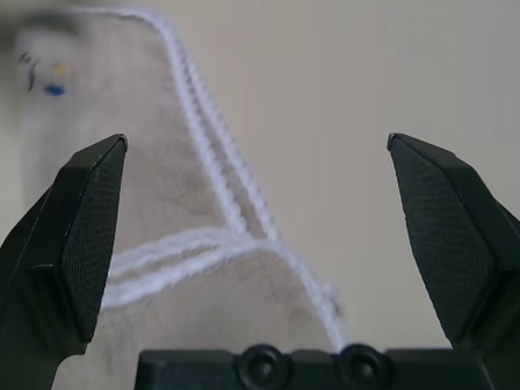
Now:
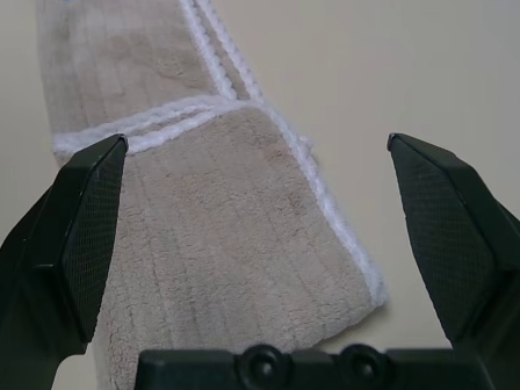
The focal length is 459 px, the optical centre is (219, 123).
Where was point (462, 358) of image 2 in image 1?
on the gripper
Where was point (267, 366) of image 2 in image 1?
on the gripper
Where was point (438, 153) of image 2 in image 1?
on the gripper
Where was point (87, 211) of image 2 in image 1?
on the gripper
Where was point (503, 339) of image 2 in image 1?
on the gripper
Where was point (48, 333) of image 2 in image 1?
on the gripper
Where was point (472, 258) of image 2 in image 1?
on the gripper
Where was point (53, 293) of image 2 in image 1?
on the gripper
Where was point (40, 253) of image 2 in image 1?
on the gripper
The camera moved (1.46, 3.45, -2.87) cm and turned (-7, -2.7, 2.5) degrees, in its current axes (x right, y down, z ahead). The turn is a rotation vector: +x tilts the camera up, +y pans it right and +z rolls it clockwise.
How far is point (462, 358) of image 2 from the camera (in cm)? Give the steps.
In image 1: it moves with the camera, so can't triangulate
Depth ~ 6.0 cm
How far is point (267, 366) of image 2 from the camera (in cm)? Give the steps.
In image 1: it moves with the camera, so can't triangulate
Depth ~ 6.0 cm
